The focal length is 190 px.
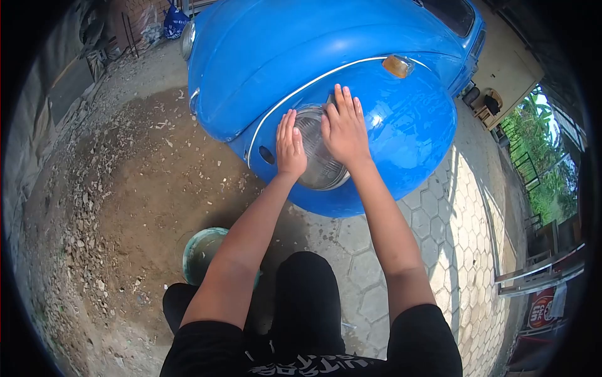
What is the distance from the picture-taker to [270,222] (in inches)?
15.24

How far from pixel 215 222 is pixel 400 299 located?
2.855ft

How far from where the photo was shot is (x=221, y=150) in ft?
3.36

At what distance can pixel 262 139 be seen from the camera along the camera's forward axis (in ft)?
2.01

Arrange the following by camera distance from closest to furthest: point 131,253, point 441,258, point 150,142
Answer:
point 131,253 → point 150,142 → point 441,258

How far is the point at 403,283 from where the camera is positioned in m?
0.29

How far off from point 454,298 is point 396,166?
1366mm

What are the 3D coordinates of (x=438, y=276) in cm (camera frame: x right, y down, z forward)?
(95.7, 55.5, 98.4)

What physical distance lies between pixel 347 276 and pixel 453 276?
0.97 meters

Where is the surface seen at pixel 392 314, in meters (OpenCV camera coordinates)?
(0.175, 0.220, 0.279)

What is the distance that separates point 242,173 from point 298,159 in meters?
0.63

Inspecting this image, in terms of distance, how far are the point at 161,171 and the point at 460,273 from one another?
2244 millimetres

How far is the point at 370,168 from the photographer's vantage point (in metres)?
0.37

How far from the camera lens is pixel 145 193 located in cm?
82.8

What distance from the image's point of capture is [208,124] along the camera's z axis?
0.65 meters

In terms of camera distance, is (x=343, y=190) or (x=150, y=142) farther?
(x=150, y=142)

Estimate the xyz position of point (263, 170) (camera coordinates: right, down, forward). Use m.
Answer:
(-0.136, -0.096, 0.714)

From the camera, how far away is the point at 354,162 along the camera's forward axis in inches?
14.60

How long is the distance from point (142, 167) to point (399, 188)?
128.8cm

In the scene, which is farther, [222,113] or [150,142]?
[150,142]

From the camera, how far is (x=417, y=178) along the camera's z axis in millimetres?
473

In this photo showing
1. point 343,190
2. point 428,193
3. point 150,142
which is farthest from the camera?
point 428,193
